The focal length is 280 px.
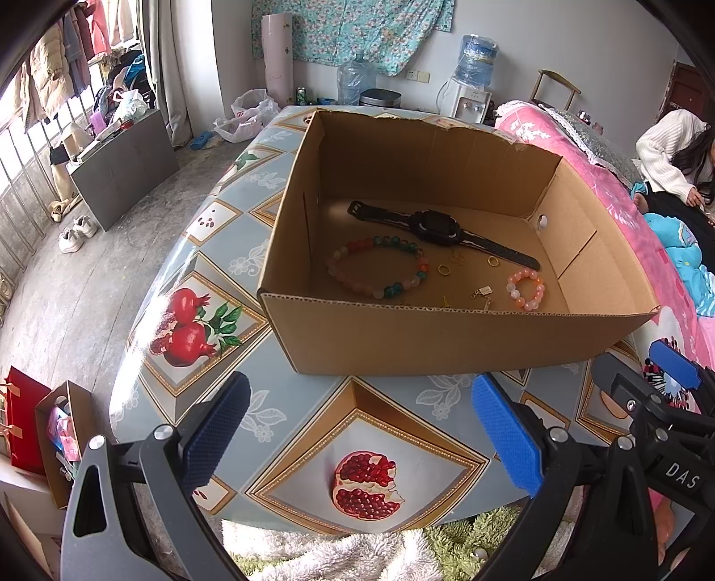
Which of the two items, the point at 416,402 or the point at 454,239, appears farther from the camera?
the point at 454,239

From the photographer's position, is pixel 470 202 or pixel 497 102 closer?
pixel 470 202

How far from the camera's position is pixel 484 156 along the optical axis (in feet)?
0.85

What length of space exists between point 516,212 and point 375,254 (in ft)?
0.73

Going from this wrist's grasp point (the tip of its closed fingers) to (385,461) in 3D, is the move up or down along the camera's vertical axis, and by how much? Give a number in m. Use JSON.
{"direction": "down", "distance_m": 0.078}

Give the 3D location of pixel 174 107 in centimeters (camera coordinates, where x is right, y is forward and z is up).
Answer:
(-109.4, 105.0, 115.2)

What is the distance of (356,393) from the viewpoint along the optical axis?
0.646 feet

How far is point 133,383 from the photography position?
17.9 cm

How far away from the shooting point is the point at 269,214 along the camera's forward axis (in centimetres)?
29.0

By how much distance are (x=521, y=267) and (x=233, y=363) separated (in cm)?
31.5

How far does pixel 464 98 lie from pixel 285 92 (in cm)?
116.6

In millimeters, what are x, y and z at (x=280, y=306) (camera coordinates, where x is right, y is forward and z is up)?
(-34, 119, -2)

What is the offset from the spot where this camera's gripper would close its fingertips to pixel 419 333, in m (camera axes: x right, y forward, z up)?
(0.031, 0.007, 0.019)

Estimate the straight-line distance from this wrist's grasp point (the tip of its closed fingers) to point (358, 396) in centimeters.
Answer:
7.4

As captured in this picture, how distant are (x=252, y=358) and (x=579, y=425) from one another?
0.31m

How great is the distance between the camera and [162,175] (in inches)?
41.61

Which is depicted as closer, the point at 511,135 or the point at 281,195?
the point at 281,195

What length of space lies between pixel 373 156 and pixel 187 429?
29.2 centimetres

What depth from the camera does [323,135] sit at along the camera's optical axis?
24.3 cm

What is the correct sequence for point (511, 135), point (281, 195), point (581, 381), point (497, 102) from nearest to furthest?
point (581, 381) → point (281, 195) → point (511, 135) → point (497, 102)

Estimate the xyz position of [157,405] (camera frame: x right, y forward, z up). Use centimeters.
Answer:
(-16.8, 17.4, -8.7)

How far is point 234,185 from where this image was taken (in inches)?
12.57

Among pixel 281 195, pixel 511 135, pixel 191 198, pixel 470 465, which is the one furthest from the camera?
pixel 191 198

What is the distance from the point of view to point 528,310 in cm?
24.7

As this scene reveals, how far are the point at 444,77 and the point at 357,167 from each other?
1876 mm

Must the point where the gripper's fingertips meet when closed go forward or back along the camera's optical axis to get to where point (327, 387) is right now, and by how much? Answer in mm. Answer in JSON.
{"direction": "forward", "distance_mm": 67}

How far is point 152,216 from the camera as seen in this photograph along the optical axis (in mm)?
943
